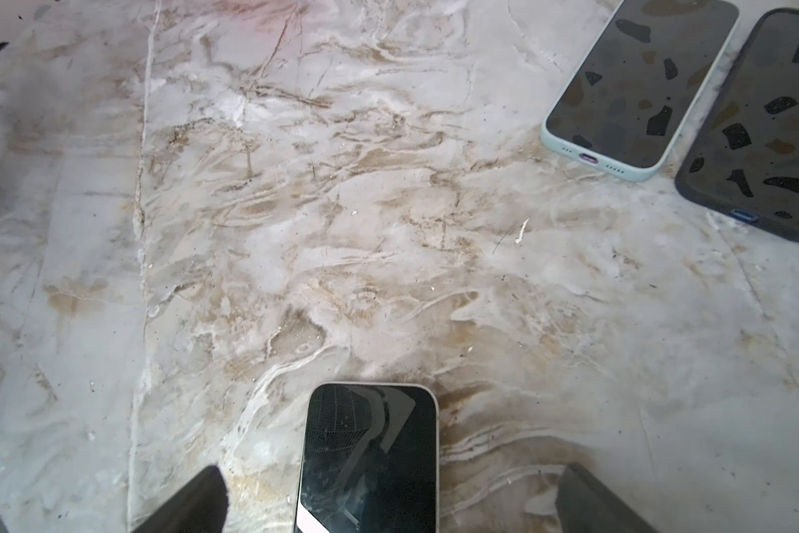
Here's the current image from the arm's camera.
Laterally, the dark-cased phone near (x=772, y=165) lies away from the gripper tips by 21.3 cm to the right.
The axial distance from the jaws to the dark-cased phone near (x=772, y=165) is 13.3 cm.
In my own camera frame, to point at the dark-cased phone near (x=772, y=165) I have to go up.
